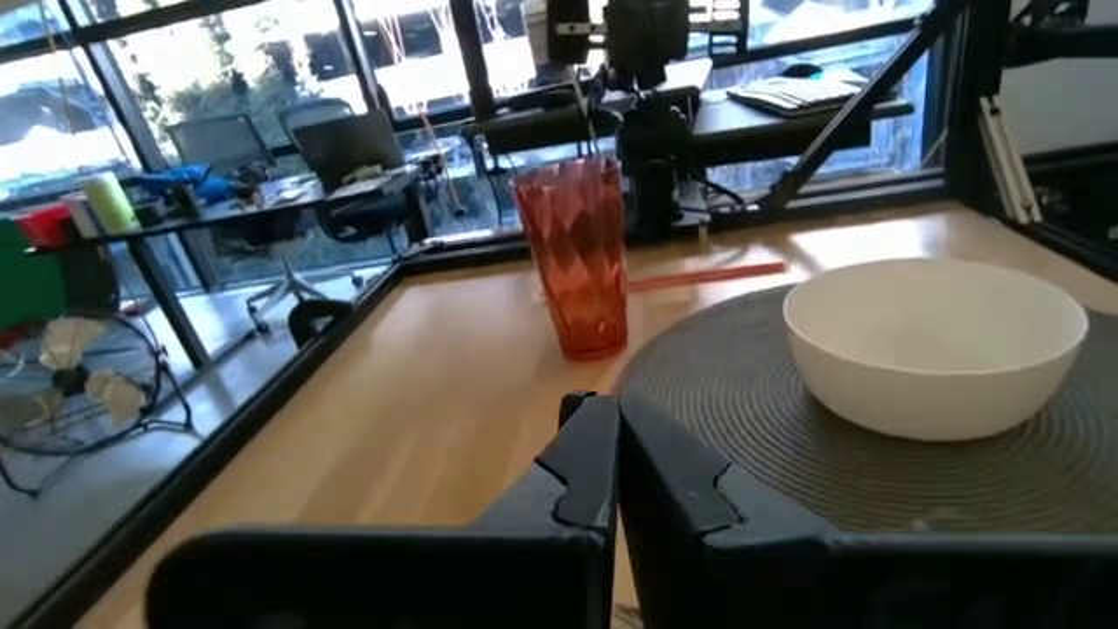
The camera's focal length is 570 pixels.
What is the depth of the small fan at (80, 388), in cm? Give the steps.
Real size ≈ 56.8 cm
Endpoints: (80, 317), (80, 453)
Apparent size = 453 - 317 = 136 px
Distance = focal length * real size / apparent size = 570 * 56.8 / 136 = 238.1 cm
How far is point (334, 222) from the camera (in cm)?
282.3
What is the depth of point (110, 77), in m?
3.29
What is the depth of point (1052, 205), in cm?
65.1
